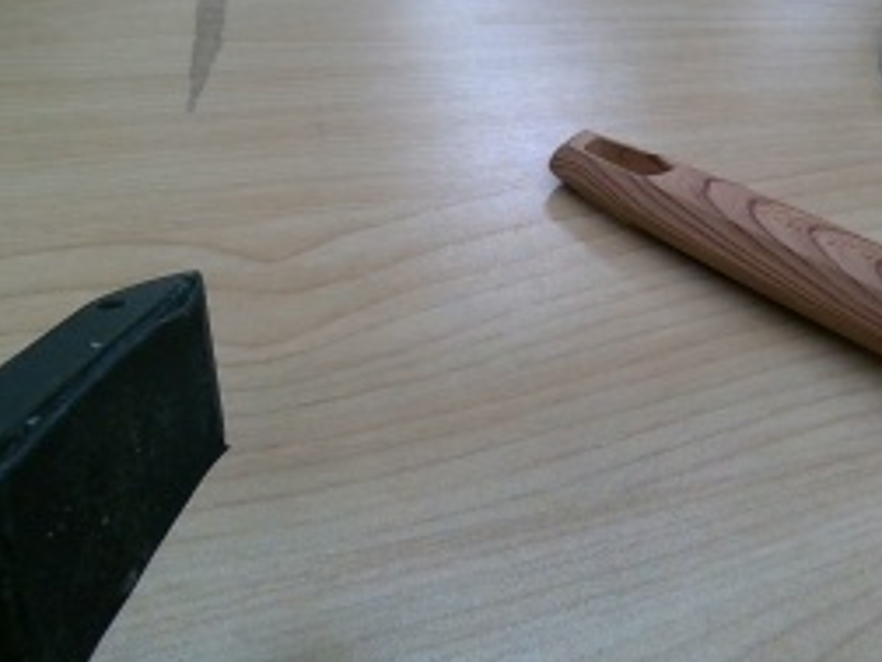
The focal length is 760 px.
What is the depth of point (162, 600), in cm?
11.6
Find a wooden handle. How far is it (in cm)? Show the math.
Position in the image: (866, 292)
Opposite edges: (755, 288), (794, 210)
Size in the image = sqrt((794 - 755)**2 + (288 - 210)**2) = 87 px
Real size ~ 1.8 cm
Depth = focal length * real size / size in the image = 760 * 1.8 / 87 = 15.7 cm
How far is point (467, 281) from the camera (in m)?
0.168
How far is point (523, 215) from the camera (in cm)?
18.5
